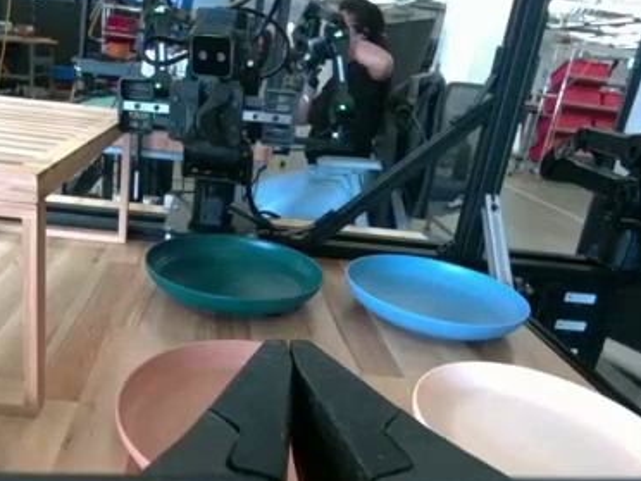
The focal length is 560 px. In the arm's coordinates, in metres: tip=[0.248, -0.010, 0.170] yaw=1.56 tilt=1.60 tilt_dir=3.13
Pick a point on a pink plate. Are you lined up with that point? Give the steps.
Pink plate: pixel (176, 383)
Where the gripper would land if lowered straight down: below the picture
Gap right in the picture ≈ -0.046 m
Gap up in the picture ≈ 0.289 m
Picture right, in the arm's axes = (cos(yaw), sin(yaw)) = (cos(1.56), sin(1.56)) = (0.011, 1.000)
Picture up, in the arm's axes = (-sin(yaw), cos(yaw)) = (-1.000, 0.011)
Move = gap right × picture right + gap up × picture up = -0.046 × (0.011, 1.000) + 0.289 × (-1.000, 0.011) = (-0.290, -0.043) m
New position = tip + move = (0.248, -0.010) + (-0.290, -0.043) = (-0.042, -0.053) m
Length of the move = √((-0.290)² + (-0.043)²) = 0.293 m
Lined up (within 0.02 m)? 0.293 ≥ 0.02, so no
